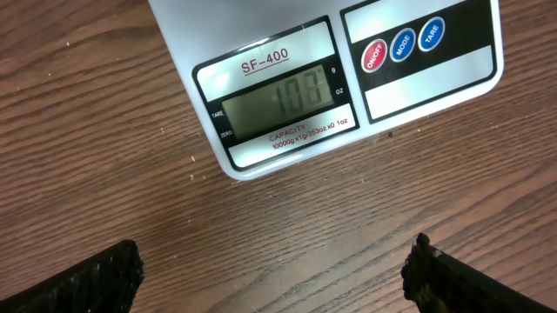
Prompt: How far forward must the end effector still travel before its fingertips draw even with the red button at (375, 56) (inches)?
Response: 2.8 in

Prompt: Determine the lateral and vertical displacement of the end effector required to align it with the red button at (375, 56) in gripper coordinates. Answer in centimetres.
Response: right: 4.6 cm and up: 5.6 cm

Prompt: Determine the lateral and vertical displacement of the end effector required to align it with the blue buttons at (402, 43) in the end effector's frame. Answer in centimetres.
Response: right: 5.9 cm and up: 6.2 cm

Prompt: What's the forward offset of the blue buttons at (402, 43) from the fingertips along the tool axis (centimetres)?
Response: 7.4 cm

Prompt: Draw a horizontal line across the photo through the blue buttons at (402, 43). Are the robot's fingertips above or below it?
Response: below

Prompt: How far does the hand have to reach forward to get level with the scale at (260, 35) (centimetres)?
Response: 7.0 cm

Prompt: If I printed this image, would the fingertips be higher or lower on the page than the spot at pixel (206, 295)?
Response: higher

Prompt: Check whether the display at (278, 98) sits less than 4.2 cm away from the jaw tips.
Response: no

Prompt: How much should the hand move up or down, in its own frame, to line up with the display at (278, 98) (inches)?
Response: up: 1.5 in

